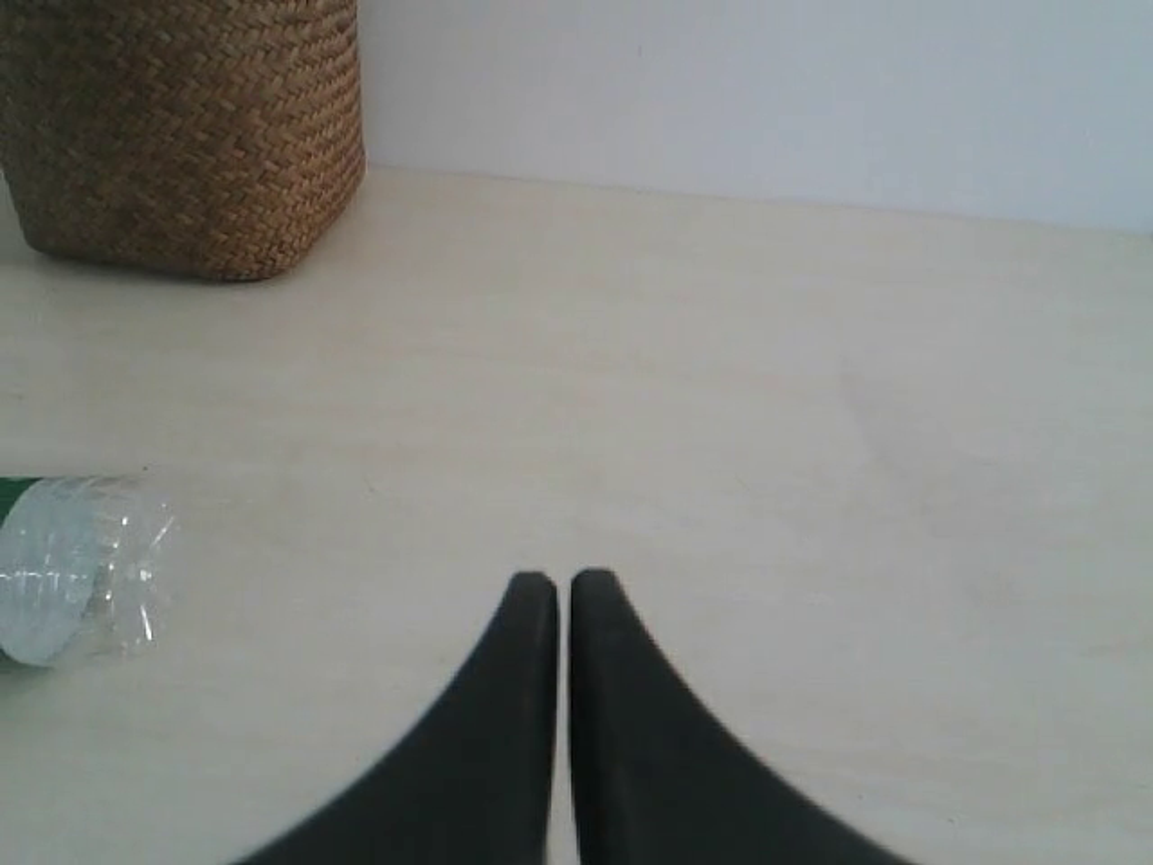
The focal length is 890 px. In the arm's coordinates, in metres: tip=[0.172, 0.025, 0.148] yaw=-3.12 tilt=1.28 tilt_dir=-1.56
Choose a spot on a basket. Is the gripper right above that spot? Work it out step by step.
Basket: pixel (182, 136)
Going straight down, the gripper lands: below the image
Offset right in the image ≈ -0.203 m
Offset up in the image ≈ 0.389 m
Image right, in the arm's axes = (cos(yaw), sin(yaw)) = (cos(-3.12), sin(-3.12)) = (-1.000, -0.022)
Image up, in the arm's axes = (-sin(yaw), cos(yaw)) = (0.022, -1.000)
Move = offset right × image right + offset up × image up = -0.203 × (-1.000, -0.022) + 0.389 × (0.022, -1.000) = (0.212, -0.385) m
Goal = tip + move = (0.172, 0.025) + (0.212, -0.385) = (0.384, -0.360) m
Length of the move = √(0.212² + (-0.385)²) = 0.440 m
Lined up (within 0.02 m)? 0.440 ≥ 0.02, so no
